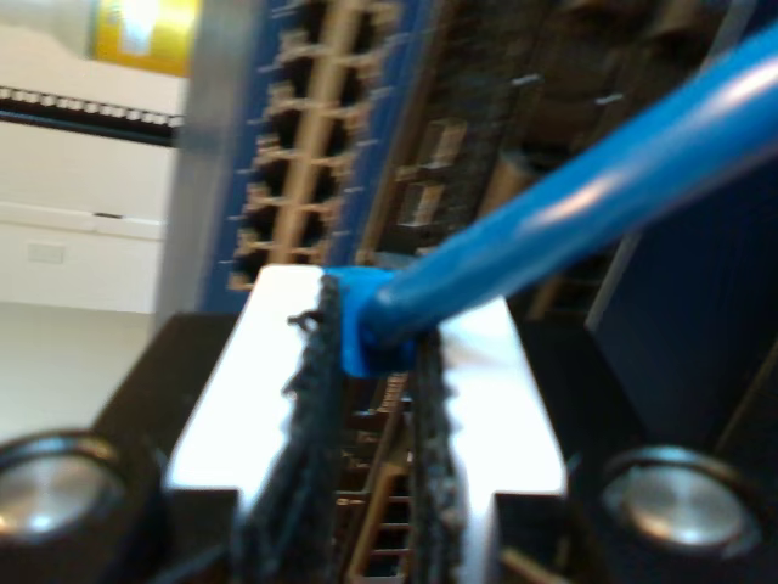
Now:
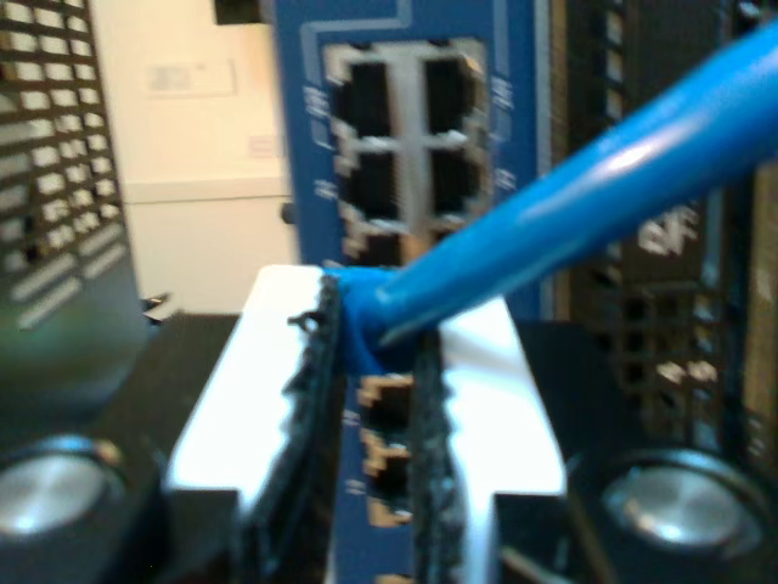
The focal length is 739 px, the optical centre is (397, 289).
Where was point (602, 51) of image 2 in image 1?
out of view
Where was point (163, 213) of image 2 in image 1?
out of view
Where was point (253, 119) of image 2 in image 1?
out of view
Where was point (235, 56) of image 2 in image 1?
out of view
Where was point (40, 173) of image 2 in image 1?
out of view
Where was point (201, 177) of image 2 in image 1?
out of view
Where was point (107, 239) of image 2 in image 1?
out of view
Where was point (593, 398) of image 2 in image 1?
on the gripper
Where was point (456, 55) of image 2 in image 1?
out of view
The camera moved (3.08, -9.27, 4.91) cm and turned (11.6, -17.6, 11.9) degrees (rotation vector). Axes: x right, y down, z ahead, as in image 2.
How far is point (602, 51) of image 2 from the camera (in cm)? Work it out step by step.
In image 1: out of view, so can't triangulate
Estimated depth ≈ 11.8 cm
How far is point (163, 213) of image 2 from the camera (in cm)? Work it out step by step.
In image 1: out of view, so can't triangulate
Estimated depth ≈ 290.5 cm
